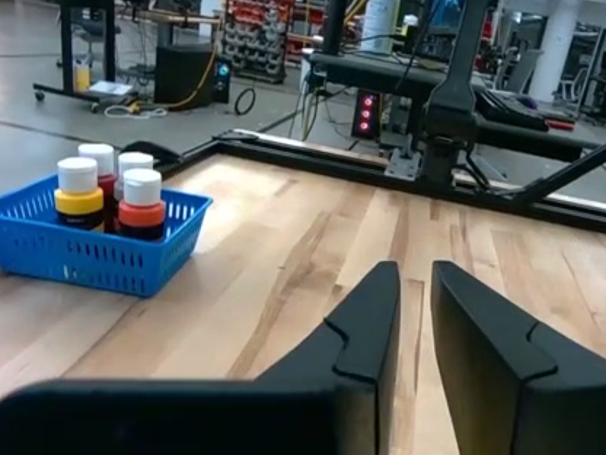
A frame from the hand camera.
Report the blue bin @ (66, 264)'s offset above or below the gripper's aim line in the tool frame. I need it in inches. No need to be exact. You'd move 5 in down.
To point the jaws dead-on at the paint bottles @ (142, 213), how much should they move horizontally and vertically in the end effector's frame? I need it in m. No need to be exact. Go 0.19 m left and 0.08 m down.
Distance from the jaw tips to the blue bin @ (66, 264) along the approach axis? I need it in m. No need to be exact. I'd say 0.23 m.
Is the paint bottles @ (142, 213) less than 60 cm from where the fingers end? yes
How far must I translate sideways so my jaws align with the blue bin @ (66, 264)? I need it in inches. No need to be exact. 10 in left or so.
